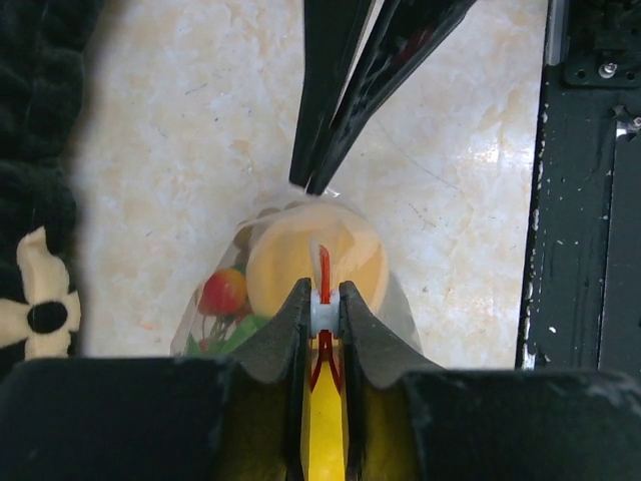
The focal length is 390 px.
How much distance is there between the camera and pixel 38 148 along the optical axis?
34.1cm

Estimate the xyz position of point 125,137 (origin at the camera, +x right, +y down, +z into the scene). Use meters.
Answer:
(-0.205, -0.106, 0.398)

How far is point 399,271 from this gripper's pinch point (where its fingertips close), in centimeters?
22.3

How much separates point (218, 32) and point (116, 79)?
118 millimetres

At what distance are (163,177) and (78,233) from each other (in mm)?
107

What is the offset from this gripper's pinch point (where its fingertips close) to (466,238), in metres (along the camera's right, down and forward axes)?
(0.128, -0.021, 0.208)

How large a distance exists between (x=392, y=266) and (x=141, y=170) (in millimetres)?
267

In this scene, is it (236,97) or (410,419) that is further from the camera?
(236,97)

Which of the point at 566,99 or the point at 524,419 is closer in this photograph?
the point at 524,419

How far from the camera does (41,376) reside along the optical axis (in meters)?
0.035

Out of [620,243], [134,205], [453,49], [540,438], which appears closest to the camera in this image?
[540,438]

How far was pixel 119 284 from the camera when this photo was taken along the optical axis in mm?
391

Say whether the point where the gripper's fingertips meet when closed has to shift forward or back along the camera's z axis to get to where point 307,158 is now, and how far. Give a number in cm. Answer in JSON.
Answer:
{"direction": "back", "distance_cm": 3.4}

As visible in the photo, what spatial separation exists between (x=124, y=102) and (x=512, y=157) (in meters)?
0.387

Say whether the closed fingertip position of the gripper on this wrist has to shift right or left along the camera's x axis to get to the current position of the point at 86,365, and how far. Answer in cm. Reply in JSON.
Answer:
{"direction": "left", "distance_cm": 2.3}

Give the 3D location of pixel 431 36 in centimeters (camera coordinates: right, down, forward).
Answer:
(2.4, -4.6, 8.8)

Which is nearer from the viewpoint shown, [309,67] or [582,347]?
[309,67]

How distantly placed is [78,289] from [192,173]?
0.167 meters

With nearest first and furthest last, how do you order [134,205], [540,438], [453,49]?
[540,438]
[453,49]
[134,205]

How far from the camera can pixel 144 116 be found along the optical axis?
397mm

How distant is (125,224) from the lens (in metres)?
0.393

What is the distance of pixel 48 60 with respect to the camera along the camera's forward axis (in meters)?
0.336

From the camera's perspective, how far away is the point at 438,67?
0.367 metres

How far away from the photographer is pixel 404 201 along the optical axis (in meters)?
0.365

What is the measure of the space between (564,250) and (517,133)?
113mm

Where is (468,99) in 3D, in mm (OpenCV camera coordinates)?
(133, -132, 363)

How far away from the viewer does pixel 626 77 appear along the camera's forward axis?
0.342 m
